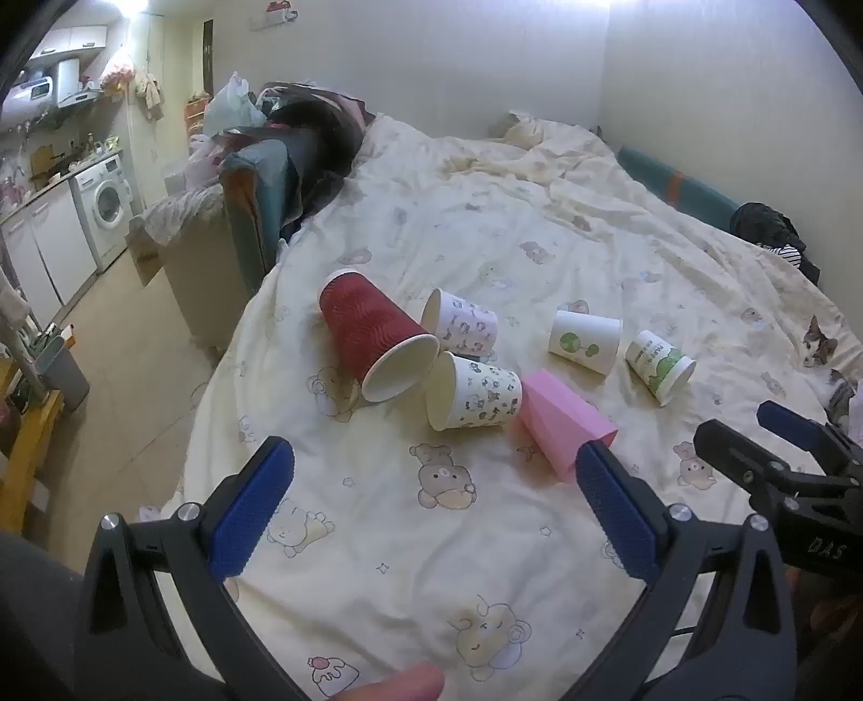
**Which would the camera see as farther away: the ribbed red cup or the cream bedsheet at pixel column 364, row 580?**
ribbed red cup

**Can I get the width of the ribbed red cup (metres)?**
0.076

**how long is the ribbed red cup actually, not in the image
(in metres)**
0.134

